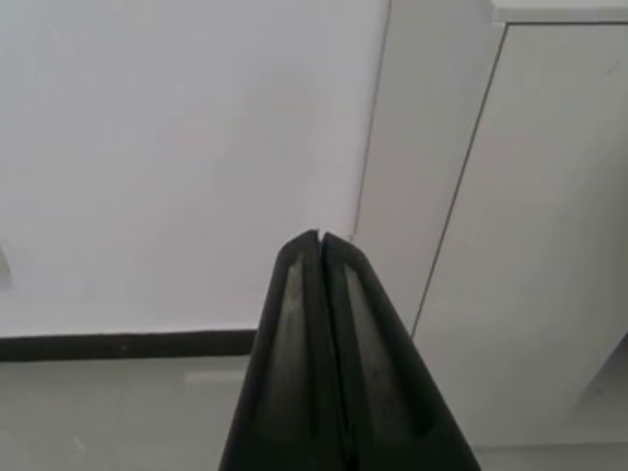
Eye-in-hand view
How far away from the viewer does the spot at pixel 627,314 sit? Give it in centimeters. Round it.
Approximately 59 centimeters
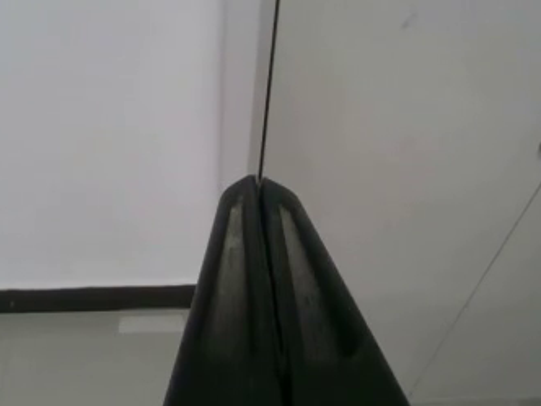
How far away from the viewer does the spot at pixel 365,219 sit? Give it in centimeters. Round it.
Approximately 43 centimeters
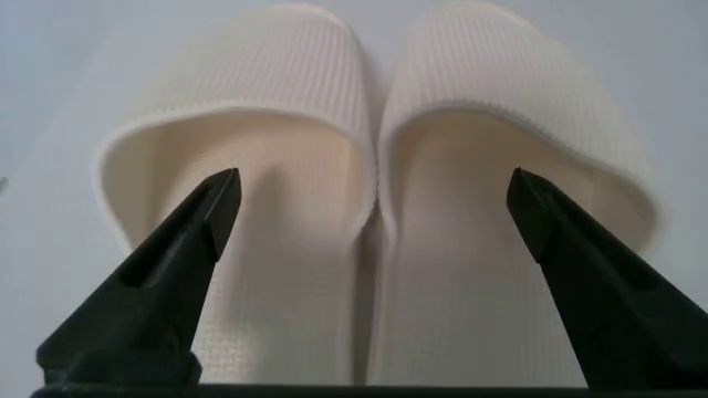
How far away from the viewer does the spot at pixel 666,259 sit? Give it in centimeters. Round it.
Approximately 17 centimeters
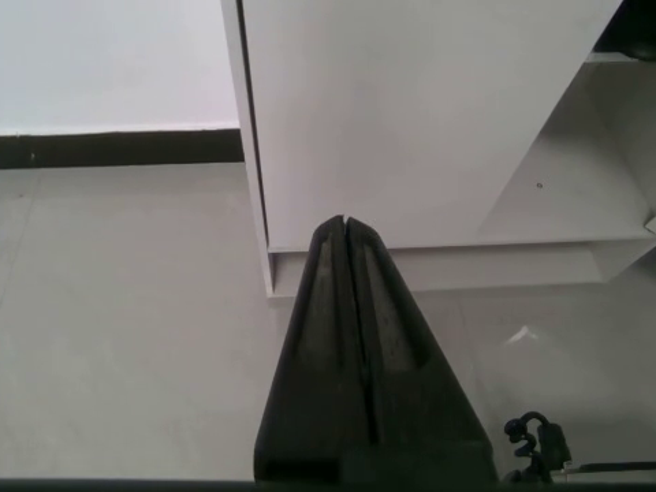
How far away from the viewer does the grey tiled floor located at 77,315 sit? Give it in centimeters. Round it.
Approximately 54 centimeters
